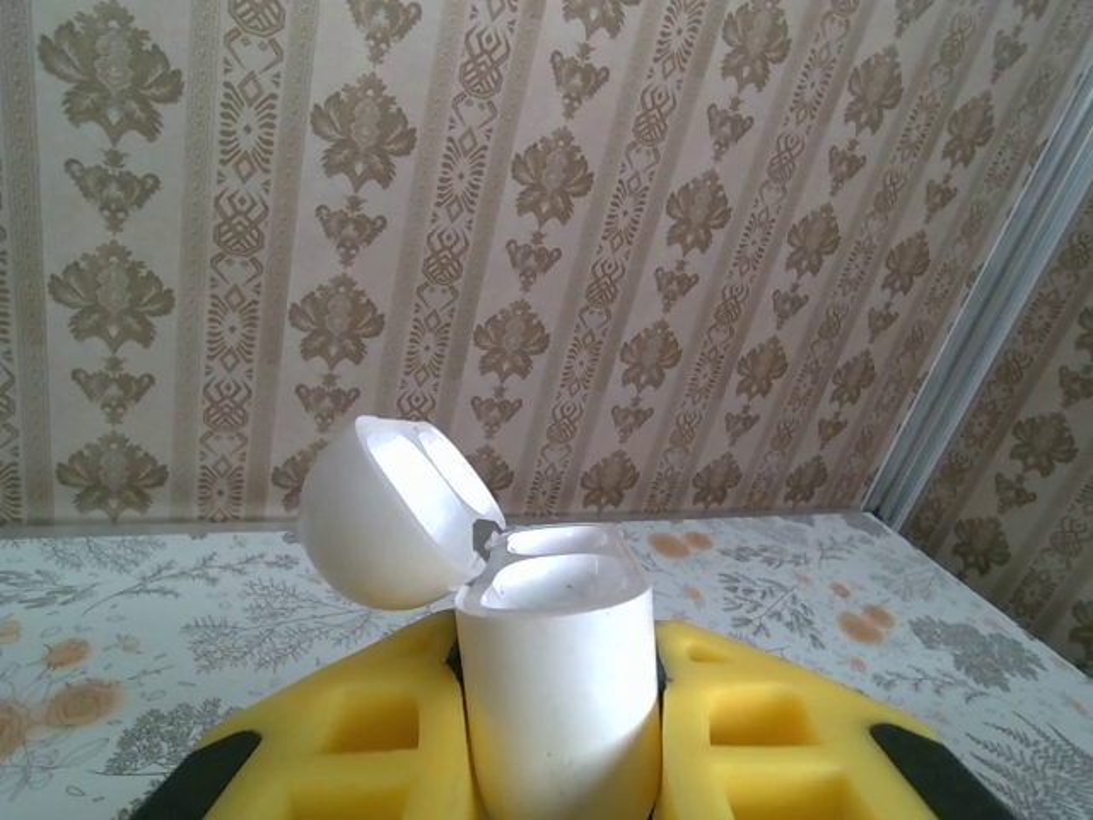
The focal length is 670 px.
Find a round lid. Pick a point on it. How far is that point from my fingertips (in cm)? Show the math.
Where the fingertips would meet: pixel (565, 654), depth ≈ 9.4 cm
Round lid: pixel (397, 504), depth ≈ 6.8 cm
Ahead = object depth − fingertip depth = 6.8 − 9.4 = -2.6 cm
Right of the fingertips ≈ -1.8 cm
Down from the fingertips ≈ -2.5 cm
Total distance = √(ahead² + right² + down²) = √((-2.6)² + (-1.8)² + (-2.5)²) = 4.0 cm
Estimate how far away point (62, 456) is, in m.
0.461
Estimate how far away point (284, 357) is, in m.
0.491
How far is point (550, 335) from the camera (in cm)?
57.1
